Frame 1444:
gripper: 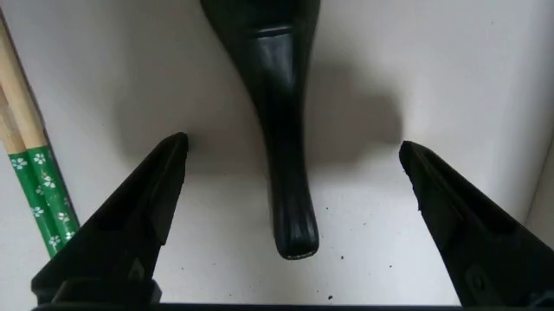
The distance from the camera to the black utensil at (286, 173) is 125 millimeters.
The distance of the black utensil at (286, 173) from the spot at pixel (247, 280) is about 73 millimeters.
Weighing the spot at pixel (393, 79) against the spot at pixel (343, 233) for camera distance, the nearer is the spot at pixel (393, 79).
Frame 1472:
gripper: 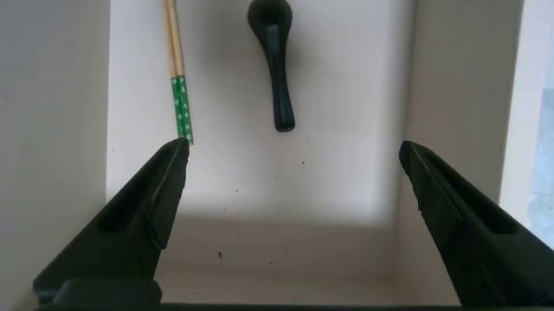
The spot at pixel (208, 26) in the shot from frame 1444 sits 118 millimeters from the camera.
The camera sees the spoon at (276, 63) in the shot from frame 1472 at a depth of 293 millimeters.
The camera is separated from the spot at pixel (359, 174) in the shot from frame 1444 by 143 millimeters.
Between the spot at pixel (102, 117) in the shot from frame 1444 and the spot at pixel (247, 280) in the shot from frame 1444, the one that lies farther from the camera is the spot at pixel (247, 280) in the shot from frame 1444.
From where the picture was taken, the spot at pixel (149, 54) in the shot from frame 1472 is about 304 millimeters away.
